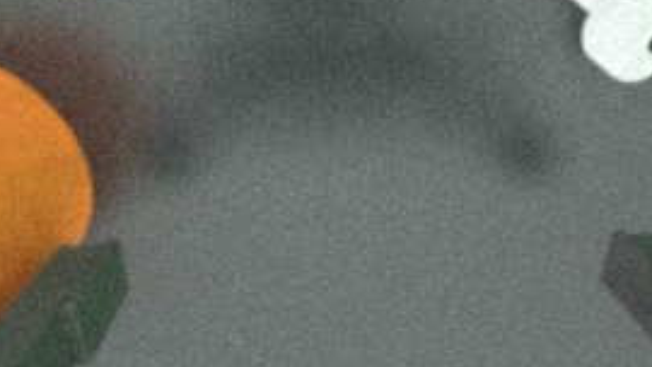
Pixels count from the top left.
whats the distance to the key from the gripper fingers about 2.5 inches
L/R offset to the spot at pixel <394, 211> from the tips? right 0.3 inches
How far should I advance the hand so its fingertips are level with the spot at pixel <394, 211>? about 0.7 inches
